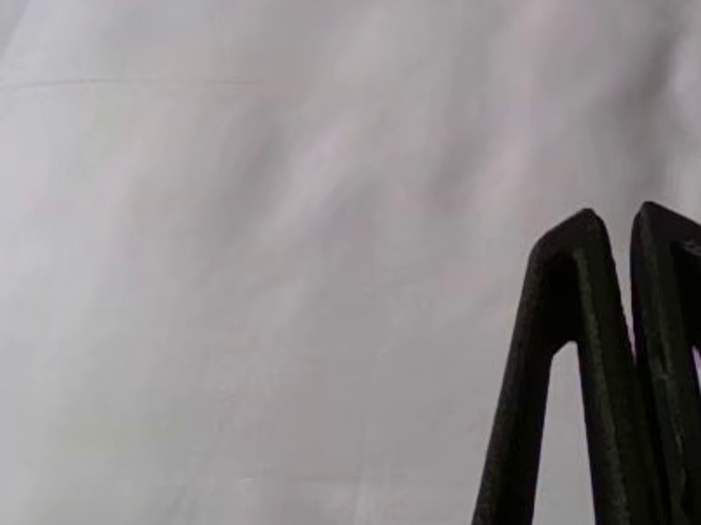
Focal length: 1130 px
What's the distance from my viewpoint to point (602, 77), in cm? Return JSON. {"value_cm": 38.7}
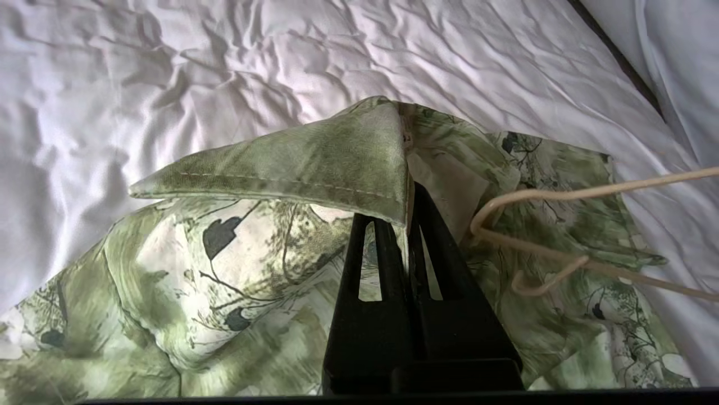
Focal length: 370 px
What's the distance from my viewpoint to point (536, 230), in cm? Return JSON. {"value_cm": 38.2}
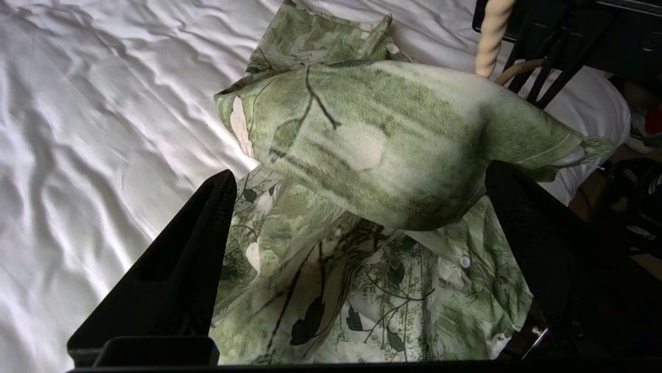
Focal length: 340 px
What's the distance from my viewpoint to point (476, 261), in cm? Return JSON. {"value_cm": 37.2}
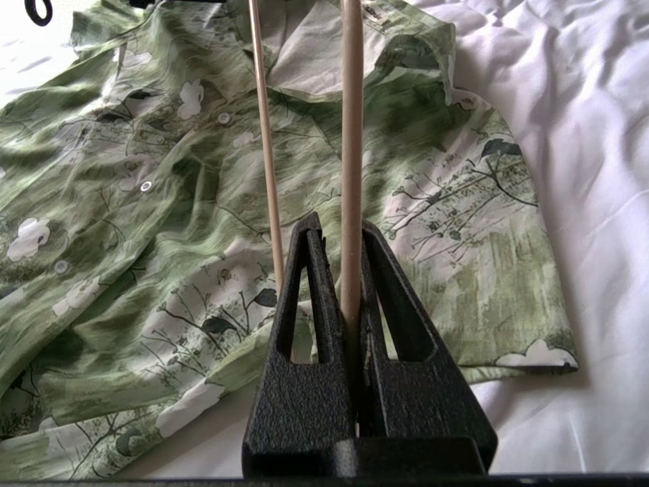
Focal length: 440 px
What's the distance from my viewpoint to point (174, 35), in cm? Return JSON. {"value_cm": 49.1}
